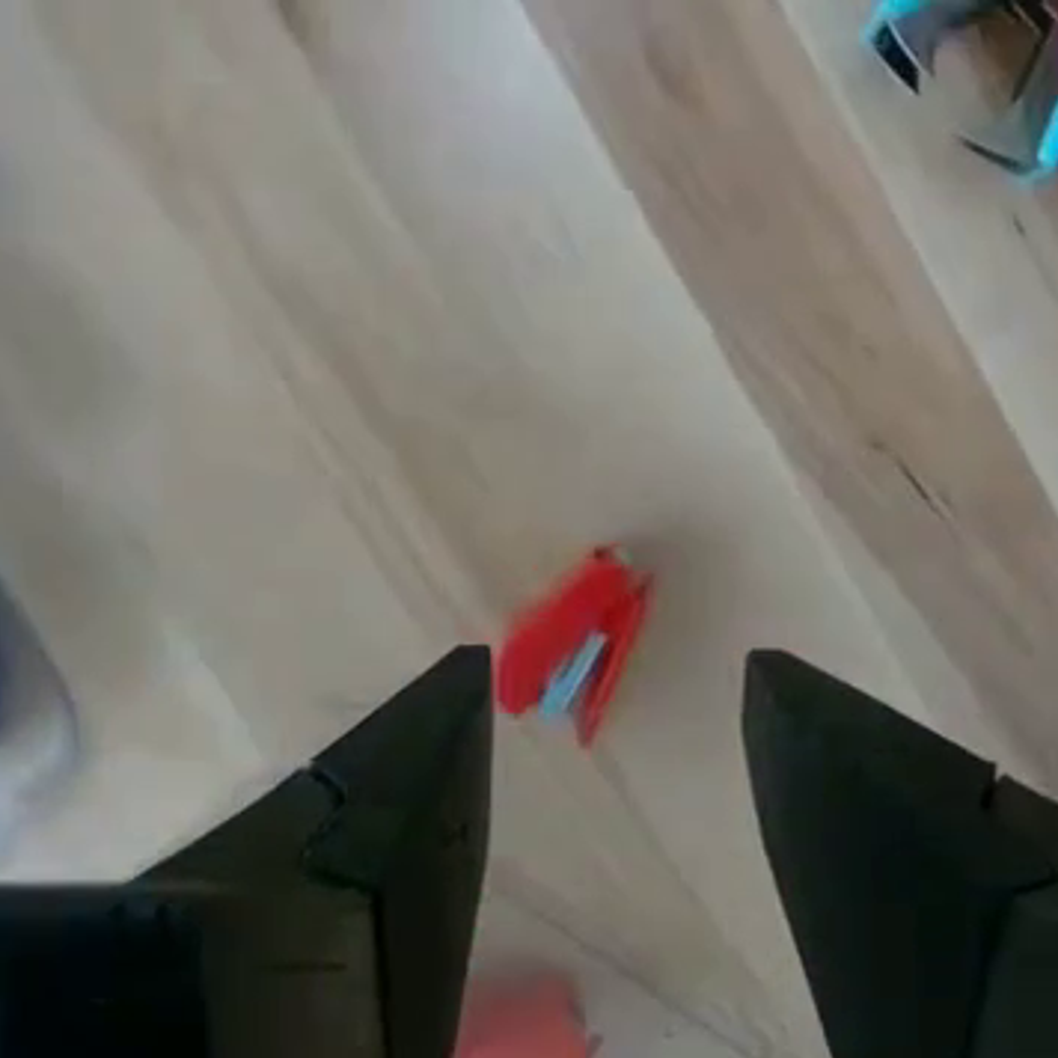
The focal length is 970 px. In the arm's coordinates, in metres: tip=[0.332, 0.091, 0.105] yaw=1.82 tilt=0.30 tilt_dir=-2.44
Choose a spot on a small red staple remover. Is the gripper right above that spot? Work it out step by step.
Small red staple remover: at (569, 637)
Where the gripper would land: (656, 597)
Offset right in the image: about -0.017 m
Offset up in the image: about -0.007 m
Image right, in the arm's axes = (cos(yaw), sin(yaw)) = (cos(1.82), sin(1.82)) = (-0.247, 0.969)
Image up, in the arm's axes = (-sin(yaw), cos(yaw)) = (-0.969, -0.247)
Move = offset right * image right + offset up * image up = -0.017 * (-0.247, 0.969) + (-0.007) * (-0.969, -0.247) = (0.011, -0.015) m
New position = tip + move = (0.332, 0.091) + (0.011, -0.015) = (0.343, 0.076) m
Length of the move = sqrt(0.011^2 + (-0.015)^2) = 0.019 m
Lined up (within 0.02 m)? 0.019 < 0.02, so yes
